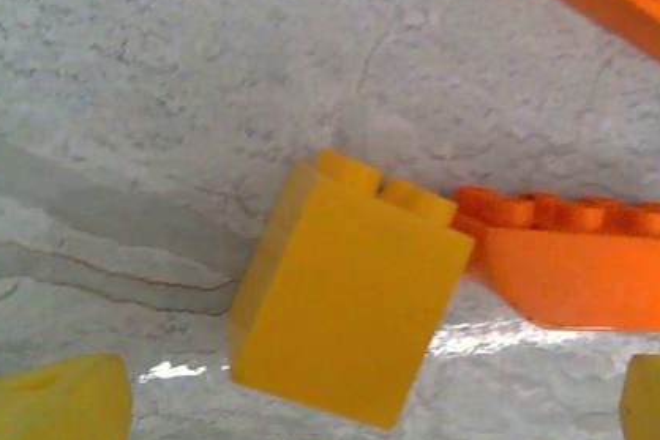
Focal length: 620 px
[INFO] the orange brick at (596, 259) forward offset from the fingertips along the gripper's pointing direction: 3.1 cm.
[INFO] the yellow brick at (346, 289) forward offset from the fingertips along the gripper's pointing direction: 1.9 cm.
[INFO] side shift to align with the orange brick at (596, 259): Right by 4.3 cm.
